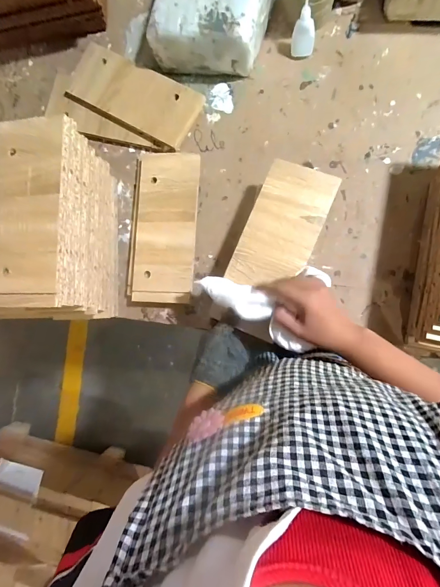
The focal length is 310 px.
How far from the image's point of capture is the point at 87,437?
156.6cm

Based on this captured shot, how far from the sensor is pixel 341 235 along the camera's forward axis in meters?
0.577

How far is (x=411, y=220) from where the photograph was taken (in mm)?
558

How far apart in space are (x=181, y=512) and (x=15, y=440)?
68.93 inches

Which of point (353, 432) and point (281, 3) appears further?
point (281, 3)

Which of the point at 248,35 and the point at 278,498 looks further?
the point at 248,35

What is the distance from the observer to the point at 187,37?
56.6cm

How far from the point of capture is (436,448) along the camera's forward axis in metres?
0.226

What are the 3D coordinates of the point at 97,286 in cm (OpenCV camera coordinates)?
(-22.9, -1.3, 57.3)

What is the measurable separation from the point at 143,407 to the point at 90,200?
122.8 cm

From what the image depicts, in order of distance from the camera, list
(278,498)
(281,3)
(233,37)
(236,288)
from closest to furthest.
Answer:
(278,498)
(236,288)
(233,37)
(281,3)

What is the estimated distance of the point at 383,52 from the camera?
0.592 metres

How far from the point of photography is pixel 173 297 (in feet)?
1.936

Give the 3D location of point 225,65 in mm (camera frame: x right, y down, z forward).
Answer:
(11, -460, 619)

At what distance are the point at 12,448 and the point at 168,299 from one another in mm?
1516

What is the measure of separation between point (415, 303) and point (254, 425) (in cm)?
40.3

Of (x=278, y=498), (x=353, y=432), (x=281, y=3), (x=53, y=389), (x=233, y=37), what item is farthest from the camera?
(x=53, y=389)

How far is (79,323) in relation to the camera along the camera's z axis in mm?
1504

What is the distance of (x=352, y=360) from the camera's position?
1.314 ft

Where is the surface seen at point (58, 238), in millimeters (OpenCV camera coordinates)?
(-241, -82, 456)

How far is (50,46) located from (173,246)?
571 mm

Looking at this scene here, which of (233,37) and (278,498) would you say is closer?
(278,498)

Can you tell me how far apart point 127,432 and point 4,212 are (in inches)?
52.61
